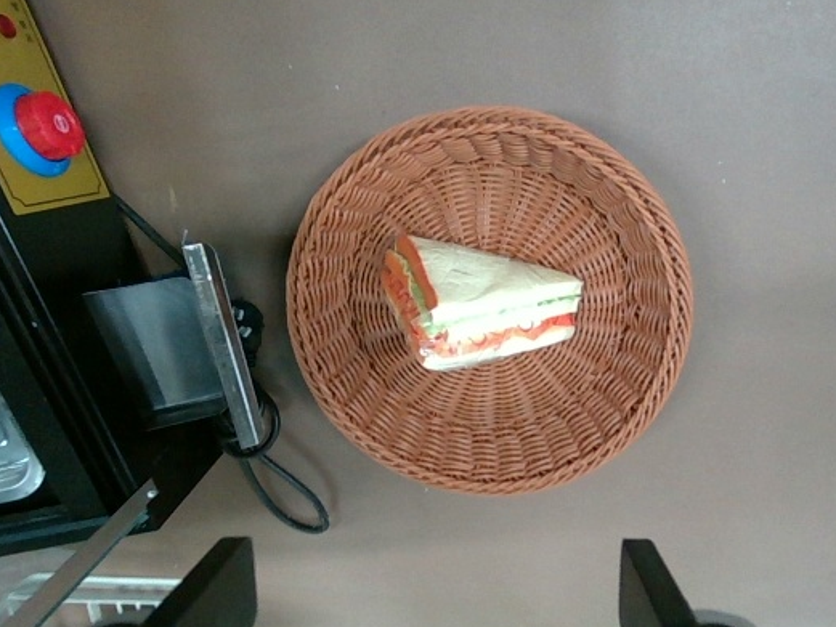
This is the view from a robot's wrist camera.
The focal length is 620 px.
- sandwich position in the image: <485, 303>
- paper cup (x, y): Not visible.
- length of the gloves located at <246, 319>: Can't see any gloves.
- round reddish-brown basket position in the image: <357, 388>
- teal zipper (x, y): Not in frame.
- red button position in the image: <32, 124>
